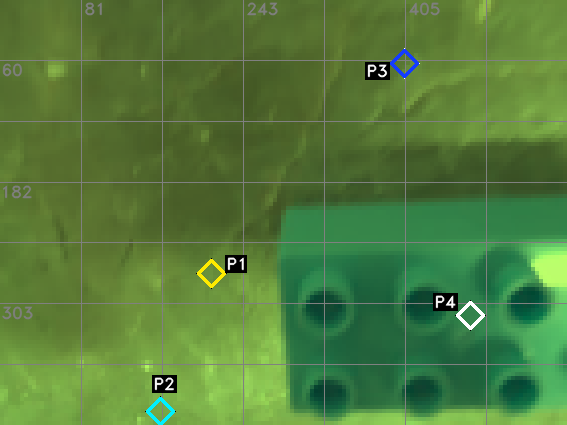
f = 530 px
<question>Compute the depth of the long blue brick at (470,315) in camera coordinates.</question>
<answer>roughly 8.9 cm</answer>
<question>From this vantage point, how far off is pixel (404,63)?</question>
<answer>roughly 9.5 cm</answer>
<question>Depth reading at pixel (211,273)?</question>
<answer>roughly 11.2 cm</answer>
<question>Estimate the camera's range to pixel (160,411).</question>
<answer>roughly 12.5 cm</answer>
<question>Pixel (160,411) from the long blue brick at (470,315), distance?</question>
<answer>roughly 7.6 cm</answer>
